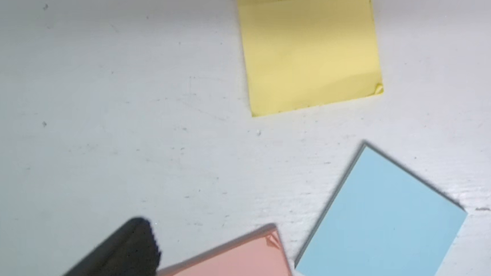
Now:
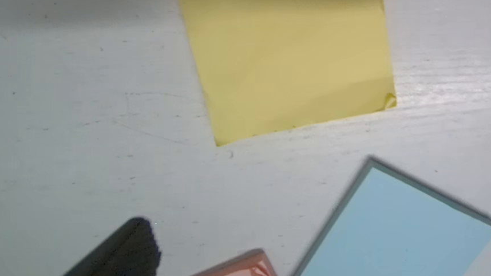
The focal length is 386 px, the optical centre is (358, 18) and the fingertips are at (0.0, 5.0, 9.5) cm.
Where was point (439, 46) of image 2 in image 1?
[413, 53]
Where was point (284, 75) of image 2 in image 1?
[304, 66]
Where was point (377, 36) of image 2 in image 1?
[370, 41]
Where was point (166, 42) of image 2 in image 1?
[224, 40]
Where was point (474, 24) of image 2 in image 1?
[437, 37]
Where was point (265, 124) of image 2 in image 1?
[288, 103]
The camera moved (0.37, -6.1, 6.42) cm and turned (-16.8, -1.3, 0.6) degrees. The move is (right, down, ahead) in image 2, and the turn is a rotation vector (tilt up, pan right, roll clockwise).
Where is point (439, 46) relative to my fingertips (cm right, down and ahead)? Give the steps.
In image 1: (413, 53)
Lens distortion: small
Without the rotation = (413, 53) rotated by (16.8, 1.3, -0.6) degrees = (423, -62)
Disparity in y = -62 - 46 = -108 px
Pixels from centre = -62 - 18 = -80 px
Depth = (focal length * move down - pixels from centre * move ahead) / disparity = (386 * (-6.1) - (-80) * 6.42) / (-108) = (-2354.6 - (-513.6)) / (-108) = -1841 / (-108) = 17.0 cm
Right of the camera = (x - centre x) * depth / focal length = (439 - 358) * 17.0 / 386 = 3.6 cm
Down from the camera = (y - centre y) * depth / focal length = (46 - 18) * 17.0 / 386 = 1.2 cm
From the fingertips = (right, down, depth) - fingertips = (3.6, 1.2, 17.0) - (0.0, 5.0, 9.5) = (3.6, -3.8, 7.5) cm
Between the fingers? no
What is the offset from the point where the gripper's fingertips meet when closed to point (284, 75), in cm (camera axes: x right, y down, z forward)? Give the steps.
In image 1: (304, 66)
Lens distortion: small
Without the rotation = (304, 66) rotated by (16.8, 1.3, -0.6) degrees = (313, -48)
Disparity in y = -48 - 75 = -123 px
Pixels from centre = -48 - 18 = -66 px
Depth = (focal length * move down - pixels from centre * move ahead) / disparity = (386 * (-6.1) - (-66) * 6.42) / (-123) = (-2354.6 - (-423.72)) / (-123) = -1930.88 / (-123) = 15.7 cm
Right of the camera = (x - centre x) * depth / focal length = (284 - 358) * 15.7 / 386 = -3.0 cm
Down from the camera = (y - centre y) * depth / focal length = (75 - 18) * 15.7 / 386 = 2.3 cm
From the fingertips = (right, down, depth) - fingertips = (-3.0, 2.3, 15.7) - (0.0, 5.0, 9.5) = (-3.0, -2.7, 6.2) cm
Between the fingers? no
